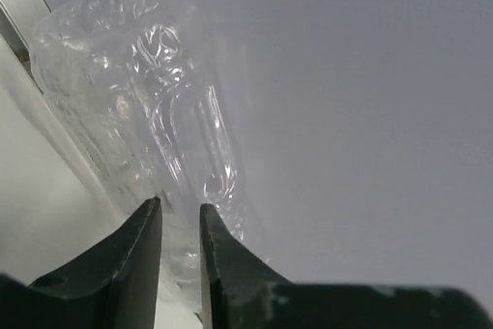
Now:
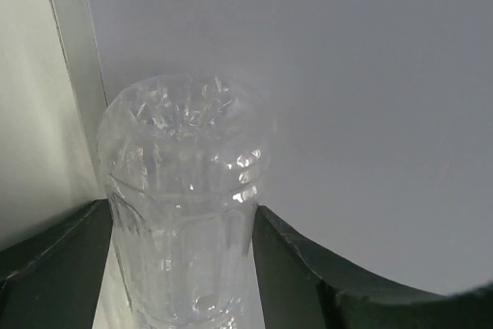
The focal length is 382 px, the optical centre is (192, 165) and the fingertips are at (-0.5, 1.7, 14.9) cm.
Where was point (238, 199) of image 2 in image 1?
[178, 73]
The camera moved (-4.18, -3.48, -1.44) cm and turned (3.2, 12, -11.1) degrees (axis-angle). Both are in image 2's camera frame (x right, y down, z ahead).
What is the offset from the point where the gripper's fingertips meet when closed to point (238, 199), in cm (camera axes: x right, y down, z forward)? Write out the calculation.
Match in image 1: (178, 73)
Lens distortion: small
Corrected for the turn = (178, 73) rotated by (-3.2, -12, 11.1) degrees = (114, 84)
Parallax in x = 114 − 238 = -124 px
Pixels from centre = 114 − 192 = -78 px
Depth = (focal length × move right − pixels from centre × move ahead) ÷ parallax = (382 × (-4.18) − (-78) × (-1.44)) ÷ (-124) = (-1596.76 − 112.32) ÷ (-124) = -1709.08 ÷ (-124) = 13.8 cm
Right of the camera = (x − centre x) × depth ÷ focal length = (238 − 192) × 13.8 ÷ 382 = 1.7 cm
Down from the camera = (y − centre y) × depth ÷ focal length = (199 − 165) × 13.8 ÷ 382 = 1.2 cm
Offset = (right, down, depth) − fingertips = (1.7, 1.2, 13.8) − (-0.5, 1.7, 14.9) = (2.2, -0.5, -1.1) cm
Between the fingers? maybe
